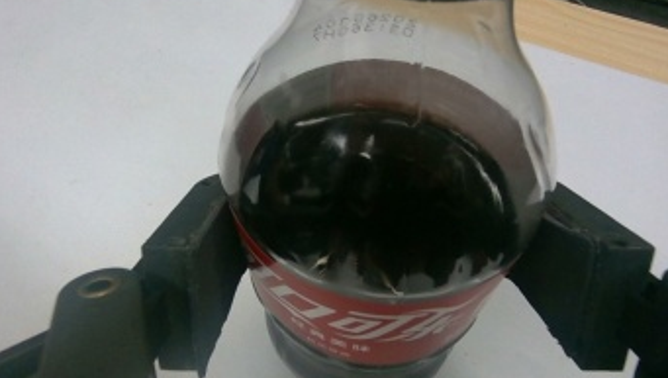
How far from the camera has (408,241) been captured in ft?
0.218

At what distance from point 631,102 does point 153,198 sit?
0.274 m

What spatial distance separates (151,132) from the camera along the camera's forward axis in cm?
24.5

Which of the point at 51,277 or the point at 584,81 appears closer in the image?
the point at 51,277

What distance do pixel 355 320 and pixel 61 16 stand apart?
36.0 cm

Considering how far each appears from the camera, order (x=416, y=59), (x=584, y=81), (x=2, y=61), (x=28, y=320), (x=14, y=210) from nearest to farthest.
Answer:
(x=416, y=59)
(x=28, y=320)
(x=14, y=210)
(x=584, y=81)
(x=2, y=61)

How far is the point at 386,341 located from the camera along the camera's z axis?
0.079 m

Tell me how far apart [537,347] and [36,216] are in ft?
0.783

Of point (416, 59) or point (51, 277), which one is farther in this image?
point (51, 277)

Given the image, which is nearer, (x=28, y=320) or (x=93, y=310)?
(x=93, y=310)

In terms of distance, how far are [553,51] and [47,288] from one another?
1.037 feet

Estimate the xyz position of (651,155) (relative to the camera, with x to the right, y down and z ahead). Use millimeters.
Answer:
(168, -18, 223)

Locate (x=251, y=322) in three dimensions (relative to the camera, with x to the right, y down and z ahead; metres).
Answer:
(-0.034, 0.055, 0.179)

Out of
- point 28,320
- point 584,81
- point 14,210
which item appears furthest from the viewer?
point 584,81

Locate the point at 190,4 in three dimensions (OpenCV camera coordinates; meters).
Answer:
(-0.110, -0.142, 0.322)

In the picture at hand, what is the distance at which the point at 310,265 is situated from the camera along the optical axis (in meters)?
0.070

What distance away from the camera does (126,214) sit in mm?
212

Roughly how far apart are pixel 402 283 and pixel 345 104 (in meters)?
0.030

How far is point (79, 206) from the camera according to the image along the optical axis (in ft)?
0.707

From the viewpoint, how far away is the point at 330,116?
65 millimetres

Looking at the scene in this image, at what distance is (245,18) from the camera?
309mm

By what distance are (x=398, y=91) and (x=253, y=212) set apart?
3.2 centimetres

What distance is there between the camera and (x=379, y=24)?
0.058 meters
